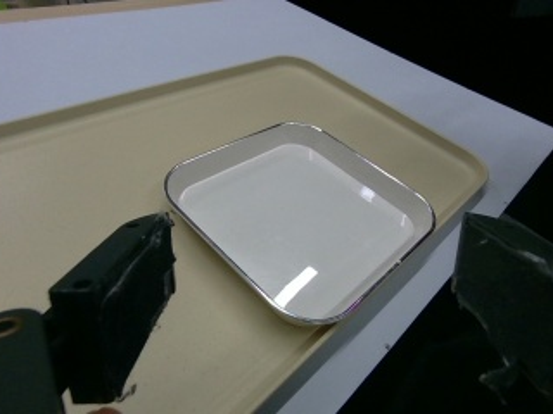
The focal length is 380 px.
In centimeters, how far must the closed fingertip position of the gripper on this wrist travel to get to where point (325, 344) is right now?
10.5

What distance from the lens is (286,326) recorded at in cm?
21.1

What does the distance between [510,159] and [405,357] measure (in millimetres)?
274

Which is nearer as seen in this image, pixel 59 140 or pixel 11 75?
pixel 59 140

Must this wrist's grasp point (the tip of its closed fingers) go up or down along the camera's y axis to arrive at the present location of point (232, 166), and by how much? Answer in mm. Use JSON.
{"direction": "up", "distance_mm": 41}

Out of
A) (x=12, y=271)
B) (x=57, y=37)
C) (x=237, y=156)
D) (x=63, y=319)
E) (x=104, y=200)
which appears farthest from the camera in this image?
(x=57, y=37)

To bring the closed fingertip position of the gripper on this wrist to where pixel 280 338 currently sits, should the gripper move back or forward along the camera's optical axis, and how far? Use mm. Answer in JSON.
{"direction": "forward", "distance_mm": 92}

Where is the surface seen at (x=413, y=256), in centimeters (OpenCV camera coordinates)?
(9.3, 3.3, 25.1)

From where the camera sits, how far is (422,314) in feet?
0.749

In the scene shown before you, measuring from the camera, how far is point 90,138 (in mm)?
299

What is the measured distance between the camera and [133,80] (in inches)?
15.29

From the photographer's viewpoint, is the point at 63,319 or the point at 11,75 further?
the point at 11,75

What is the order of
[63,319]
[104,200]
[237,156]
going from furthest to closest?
1. [237,156]
2. [104,200]
3. [63,319]

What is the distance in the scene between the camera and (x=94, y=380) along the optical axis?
0.222ft

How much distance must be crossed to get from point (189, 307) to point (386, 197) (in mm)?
182

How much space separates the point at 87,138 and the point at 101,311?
0.271 metres

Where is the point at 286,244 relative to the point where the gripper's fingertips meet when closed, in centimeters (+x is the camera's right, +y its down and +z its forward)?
(-0.6, 1.8, 14.4)

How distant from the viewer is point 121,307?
7.2 cm

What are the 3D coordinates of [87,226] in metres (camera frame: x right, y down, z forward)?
(-0.119, 0.013, 0.238)

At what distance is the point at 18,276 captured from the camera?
0.206m

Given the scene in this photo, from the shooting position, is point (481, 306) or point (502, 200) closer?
point (481, 306)

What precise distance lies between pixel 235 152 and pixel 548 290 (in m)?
0.266

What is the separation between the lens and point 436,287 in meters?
0.245

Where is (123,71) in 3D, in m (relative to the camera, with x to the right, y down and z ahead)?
(-0.161, -0.143, 0.398)

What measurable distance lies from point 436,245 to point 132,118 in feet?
0.887

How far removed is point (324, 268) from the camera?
0.246 metres

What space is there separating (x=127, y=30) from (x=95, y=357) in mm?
498
